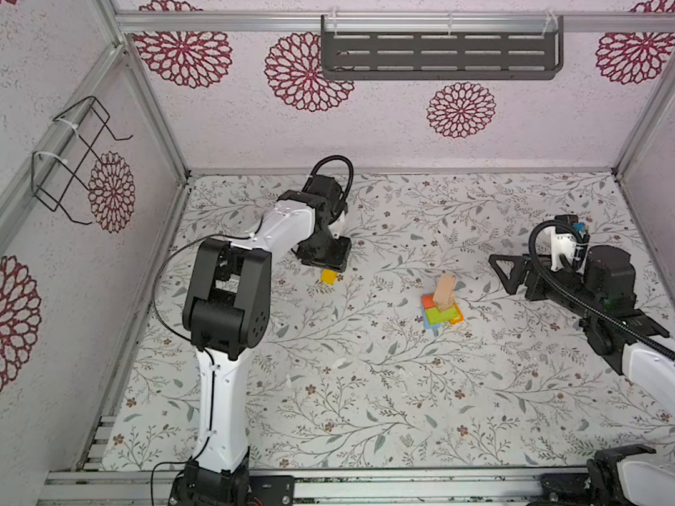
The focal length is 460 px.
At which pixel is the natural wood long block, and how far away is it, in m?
(444, 295), 0.890 m
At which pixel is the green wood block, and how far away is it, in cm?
(435, 316), 94.7 cm
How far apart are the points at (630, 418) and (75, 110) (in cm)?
113.8
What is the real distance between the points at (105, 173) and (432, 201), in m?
0.730
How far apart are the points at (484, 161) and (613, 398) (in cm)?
65.9
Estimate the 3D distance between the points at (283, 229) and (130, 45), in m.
0.629
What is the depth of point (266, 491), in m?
0.765
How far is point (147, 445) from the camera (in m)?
0.811
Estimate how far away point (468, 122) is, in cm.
118.7
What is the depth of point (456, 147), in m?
1.250
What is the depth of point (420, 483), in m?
0.787
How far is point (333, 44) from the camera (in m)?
0.953
